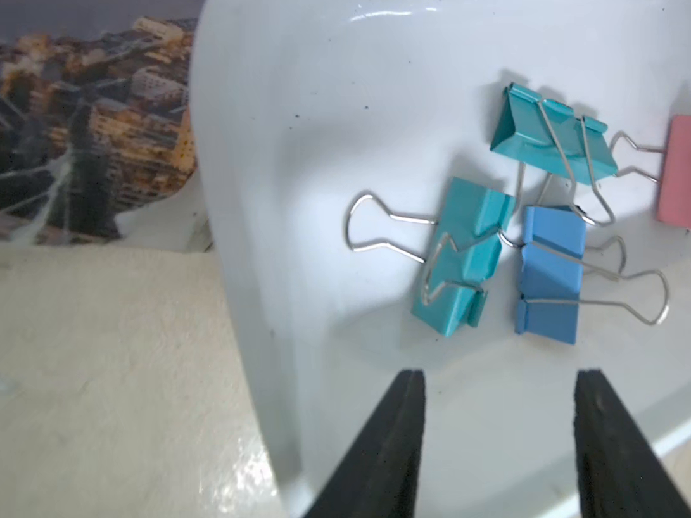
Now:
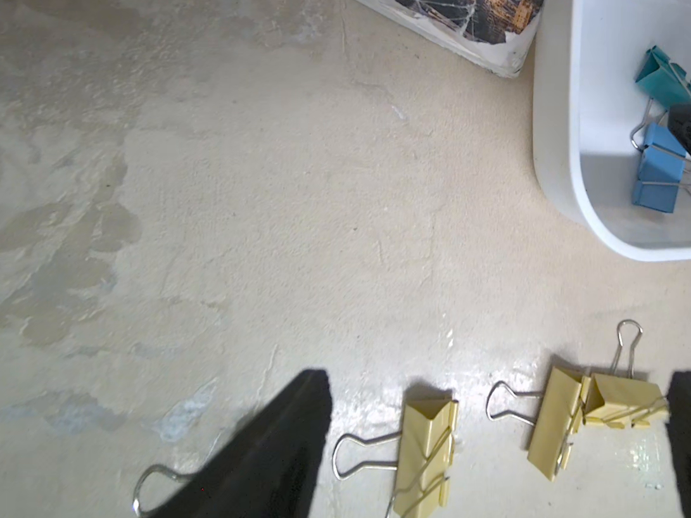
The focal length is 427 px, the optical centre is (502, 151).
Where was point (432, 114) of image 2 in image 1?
[77, 355]
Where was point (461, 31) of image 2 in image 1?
[35, 227]
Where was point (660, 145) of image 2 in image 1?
[544, 238]
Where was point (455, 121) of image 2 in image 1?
[133, 347]
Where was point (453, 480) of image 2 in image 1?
out of view
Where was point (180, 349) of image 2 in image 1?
out of view
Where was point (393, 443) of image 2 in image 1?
out of view
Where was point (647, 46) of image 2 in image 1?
[500, 83]
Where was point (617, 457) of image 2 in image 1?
out of view
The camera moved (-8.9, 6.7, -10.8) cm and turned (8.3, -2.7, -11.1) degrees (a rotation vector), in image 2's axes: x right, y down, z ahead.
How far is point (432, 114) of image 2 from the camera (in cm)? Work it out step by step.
Same point in image 1: (77, 355)
Lens distortion: small, but non-square pixels can throw off triangulation
Depth: about 22.9 cm
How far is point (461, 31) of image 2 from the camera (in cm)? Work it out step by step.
Same point in image 1: (35, 227)
Lens distortion: small, but non-square pixels can throw off triangulation
Depth: about 21.4 cm
